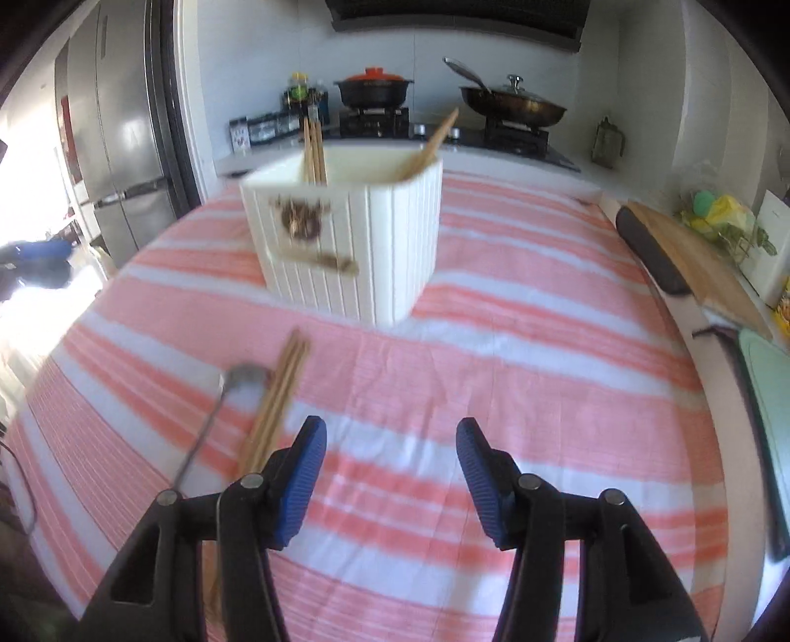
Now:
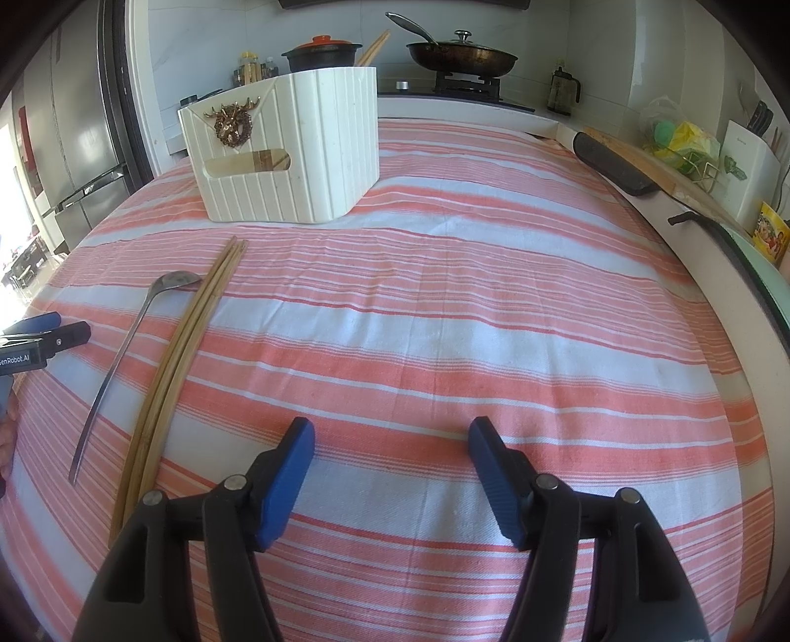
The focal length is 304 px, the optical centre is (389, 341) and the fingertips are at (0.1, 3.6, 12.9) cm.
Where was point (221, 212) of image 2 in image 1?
[282, 289]
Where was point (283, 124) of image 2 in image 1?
[354, 236]
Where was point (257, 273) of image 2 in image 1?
[326, 379]
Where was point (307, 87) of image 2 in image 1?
[382, 208]
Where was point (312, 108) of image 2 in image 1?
[385, 229]
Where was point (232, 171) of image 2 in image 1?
[297, 259]
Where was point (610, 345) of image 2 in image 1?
[609, 471]
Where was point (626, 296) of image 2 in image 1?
[635, 421]
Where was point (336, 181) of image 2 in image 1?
[400, 291]
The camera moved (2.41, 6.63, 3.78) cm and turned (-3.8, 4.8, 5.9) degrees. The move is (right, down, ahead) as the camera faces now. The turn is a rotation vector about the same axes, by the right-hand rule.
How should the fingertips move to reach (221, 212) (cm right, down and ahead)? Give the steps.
Same point in image 1: (282, 289)
Lens distortion: too large to triangulate
Estimated depth ≈ 23.5 cm
Right of the camera ≈ -15.8 cm
Down from the camera ≈ -12.2 cm
Offset = (right, down, depth) - fingertips = (-15.8, -12.2, 23.5) - (0.1, 3.6, 12.9) = (-15.9, -15.8, 10.6) cm
Between the fingers? no
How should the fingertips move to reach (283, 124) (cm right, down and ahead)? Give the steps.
Same point in image 1: (354, 236)
Lens distortion: too large to triangulate
Estimated depth ≈ 16.1 cm
Right of the camera ≈ -7.4 cm
Down from the camera ≈ -15.1 cm
Offset = (right, down, depth) - fingertips = (-7.4, -15.1, 16.1) - (0.1, 3.6, 12.9) = (-7.5, -18.7, 3.2) cm
Between the fingers? no
